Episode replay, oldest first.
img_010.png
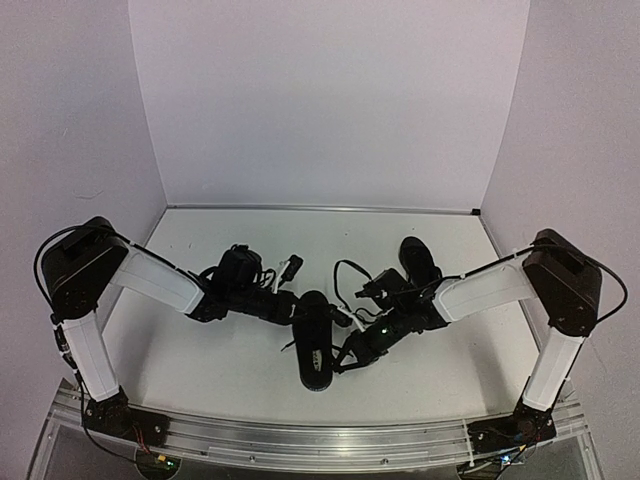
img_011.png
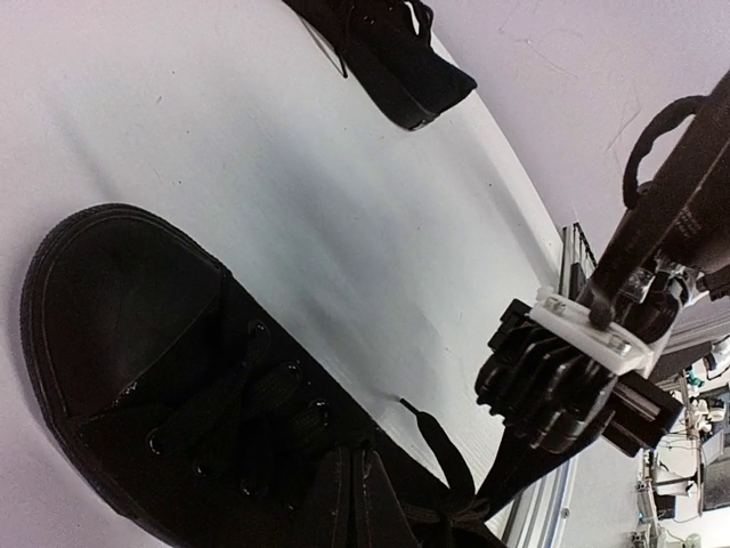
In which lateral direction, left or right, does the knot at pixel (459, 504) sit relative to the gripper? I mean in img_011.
right
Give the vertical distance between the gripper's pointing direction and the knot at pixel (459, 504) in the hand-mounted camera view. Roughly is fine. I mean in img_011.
down by 5cm
